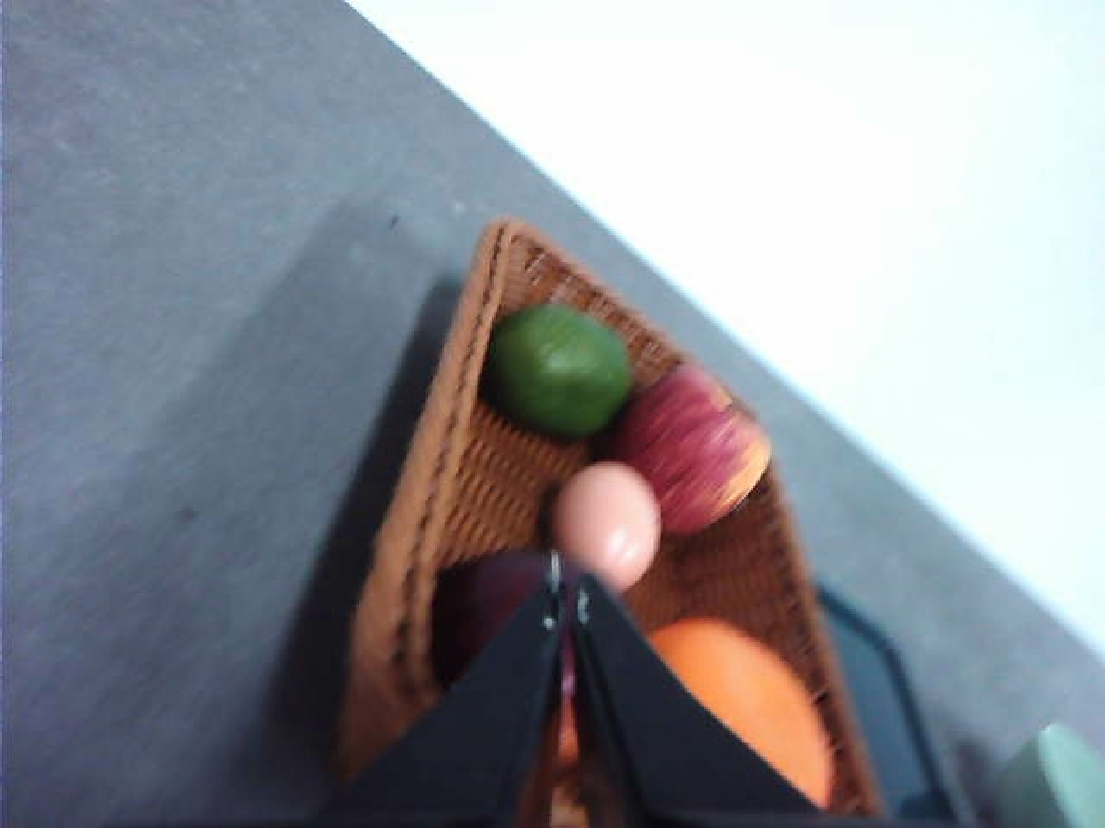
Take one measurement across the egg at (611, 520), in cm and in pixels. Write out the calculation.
Physical size ≈ 4.5 cm
Edges: (563, 486), (656, 553)
Apparent size = √((656 − 563)² + (553 − 486)²) = 115 px
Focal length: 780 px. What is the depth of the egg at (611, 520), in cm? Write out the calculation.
Depth = focal length × physical size ÷ apparent size = 780 × 4.5 ÷ 115 = 30.5 cm
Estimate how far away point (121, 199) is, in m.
0.288
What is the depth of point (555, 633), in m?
0.106
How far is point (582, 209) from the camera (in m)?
0.694
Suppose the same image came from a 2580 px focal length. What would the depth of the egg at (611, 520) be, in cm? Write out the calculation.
Depth = focal length × physical size ÷ apparent size = 2580 × 4.5 ÷ 115 = 101.0 cm
